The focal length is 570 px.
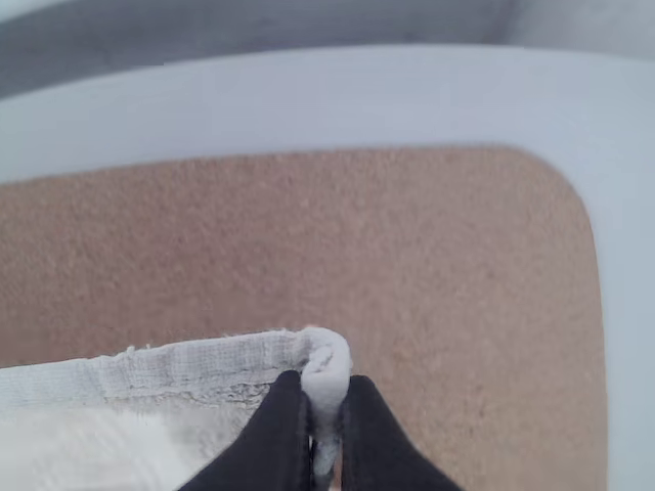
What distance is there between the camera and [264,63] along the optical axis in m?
0.247

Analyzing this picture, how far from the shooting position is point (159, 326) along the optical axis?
21.3 centimetres

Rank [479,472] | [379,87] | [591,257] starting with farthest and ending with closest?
[379,87]
[591,257]
[479,472]

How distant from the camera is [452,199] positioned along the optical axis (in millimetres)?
227

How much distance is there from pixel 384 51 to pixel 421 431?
169mm

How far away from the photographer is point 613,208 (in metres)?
0.228

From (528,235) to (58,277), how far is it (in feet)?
0.660

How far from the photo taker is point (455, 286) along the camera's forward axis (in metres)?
0.217

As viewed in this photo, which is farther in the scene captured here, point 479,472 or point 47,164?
point 47,164

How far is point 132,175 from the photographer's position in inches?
9.09

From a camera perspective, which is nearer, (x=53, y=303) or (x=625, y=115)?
(x=53, y=303)

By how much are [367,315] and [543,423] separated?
8.5 centimetres

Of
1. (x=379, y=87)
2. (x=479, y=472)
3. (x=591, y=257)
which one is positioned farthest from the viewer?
(x=379, y=87)

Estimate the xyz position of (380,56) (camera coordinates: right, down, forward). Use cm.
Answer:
(2.1, -9.4, 24.7)

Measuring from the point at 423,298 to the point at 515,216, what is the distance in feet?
0.175

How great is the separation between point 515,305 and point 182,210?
0.141 metres

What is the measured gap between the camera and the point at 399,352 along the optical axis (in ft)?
0.692

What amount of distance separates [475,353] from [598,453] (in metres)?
0.074

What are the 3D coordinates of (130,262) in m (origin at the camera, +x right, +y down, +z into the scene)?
(-0.084, 0.002, 0.220)

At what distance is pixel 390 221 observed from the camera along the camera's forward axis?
22.5 centimetres

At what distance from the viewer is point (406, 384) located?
0.682ft

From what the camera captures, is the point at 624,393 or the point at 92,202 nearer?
the point at 624,393

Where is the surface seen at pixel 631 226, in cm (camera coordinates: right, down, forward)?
(13.6, -1.5, 22.5)
